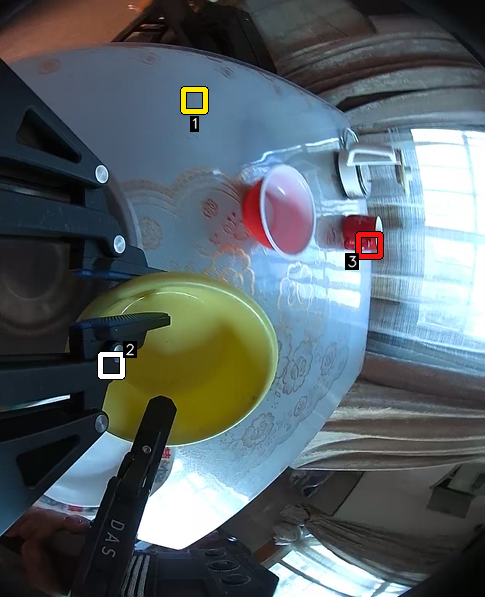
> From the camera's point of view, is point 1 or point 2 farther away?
point 1
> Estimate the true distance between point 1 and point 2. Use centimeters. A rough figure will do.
29
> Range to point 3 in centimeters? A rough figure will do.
42
